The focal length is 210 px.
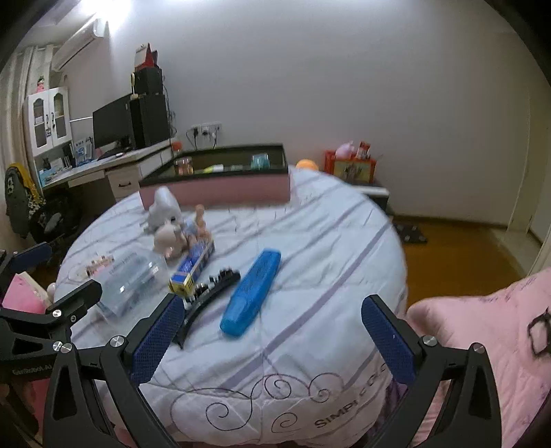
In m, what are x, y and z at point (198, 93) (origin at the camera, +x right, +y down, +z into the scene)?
(-0.519, -1.018, 1.201)

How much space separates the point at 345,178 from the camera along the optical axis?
127.7 centimetres

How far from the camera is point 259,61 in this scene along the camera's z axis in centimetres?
106.4

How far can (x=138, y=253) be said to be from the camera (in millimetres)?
192

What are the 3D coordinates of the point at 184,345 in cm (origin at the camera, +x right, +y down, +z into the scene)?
(-6.7, 8.4, 13.8)

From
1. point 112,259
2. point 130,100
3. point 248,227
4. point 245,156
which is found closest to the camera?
point 112,259

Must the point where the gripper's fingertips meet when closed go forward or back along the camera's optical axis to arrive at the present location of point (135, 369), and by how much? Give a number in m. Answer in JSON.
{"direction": "back", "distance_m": 0.075}

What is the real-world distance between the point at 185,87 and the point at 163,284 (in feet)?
5.173

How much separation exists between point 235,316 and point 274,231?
140mm

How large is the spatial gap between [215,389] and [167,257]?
0.546 ft

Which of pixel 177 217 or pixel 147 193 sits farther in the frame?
pixel 147 193

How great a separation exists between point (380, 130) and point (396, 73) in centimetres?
49.2

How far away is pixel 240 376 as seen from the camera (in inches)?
4.76

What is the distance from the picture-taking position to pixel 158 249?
0.226 metres

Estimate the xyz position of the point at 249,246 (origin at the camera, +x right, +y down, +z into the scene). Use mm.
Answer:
(-25, 12, 248)

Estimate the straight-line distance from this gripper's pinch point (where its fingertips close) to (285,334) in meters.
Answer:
0.042

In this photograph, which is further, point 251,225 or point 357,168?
point 357,168

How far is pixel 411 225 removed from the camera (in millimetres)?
1539

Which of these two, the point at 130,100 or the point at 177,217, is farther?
the point at 130,100

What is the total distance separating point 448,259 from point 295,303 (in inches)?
65.07

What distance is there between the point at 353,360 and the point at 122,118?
185.1 cm

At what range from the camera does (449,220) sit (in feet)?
5.093

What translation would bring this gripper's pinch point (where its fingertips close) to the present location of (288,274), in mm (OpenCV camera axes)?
(16, 0, 74)

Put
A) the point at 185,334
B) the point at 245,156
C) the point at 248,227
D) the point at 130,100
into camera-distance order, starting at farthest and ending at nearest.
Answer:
the point at 130,100 → the point at 245,156 → the point at 248,227 → the point at 185,334

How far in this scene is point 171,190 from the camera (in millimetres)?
338

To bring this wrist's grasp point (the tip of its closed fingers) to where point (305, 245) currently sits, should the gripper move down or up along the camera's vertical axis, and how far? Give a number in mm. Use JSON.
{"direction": "up", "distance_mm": 26}

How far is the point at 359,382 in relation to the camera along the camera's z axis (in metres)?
0.119
